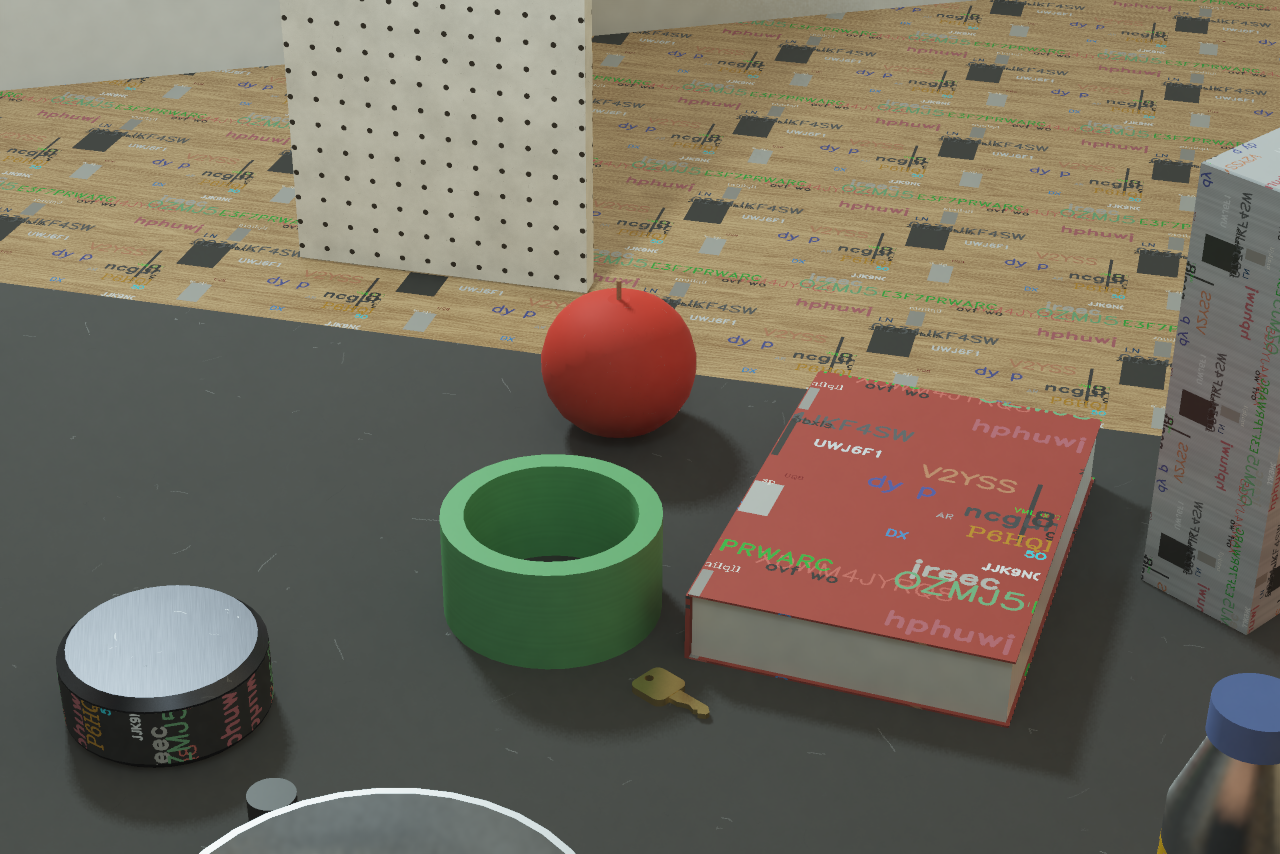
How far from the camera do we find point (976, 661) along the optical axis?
908mm

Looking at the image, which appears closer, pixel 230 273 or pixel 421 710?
pixel 421 710

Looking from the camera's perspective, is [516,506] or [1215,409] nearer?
[1215,409]

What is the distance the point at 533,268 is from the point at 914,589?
90.39 inches

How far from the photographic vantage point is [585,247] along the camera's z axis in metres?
3.165

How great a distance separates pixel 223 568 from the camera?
101.3 cm

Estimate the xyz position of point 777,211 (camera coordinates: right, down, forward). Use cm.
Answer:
(21.2, -33.2, 344.9)

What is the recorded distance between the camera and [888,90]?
12.706 ft

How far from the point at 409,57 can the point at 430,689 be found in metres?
2.250

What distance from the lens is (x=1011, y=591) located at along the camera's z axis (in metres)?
0.942

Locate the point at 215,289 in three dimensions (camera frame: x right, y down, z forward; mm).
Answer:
(-610, -197, 3214)

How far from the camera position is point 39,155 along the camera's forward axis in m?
3.616

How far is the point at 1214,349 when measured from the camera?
3.056 ft

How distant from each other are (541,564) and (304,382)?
0.905ft

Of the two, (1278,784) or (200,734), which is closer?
(1278,784)

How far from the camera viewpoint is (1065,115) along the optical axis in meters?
3.782

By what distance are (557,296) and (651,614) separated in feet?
7.387
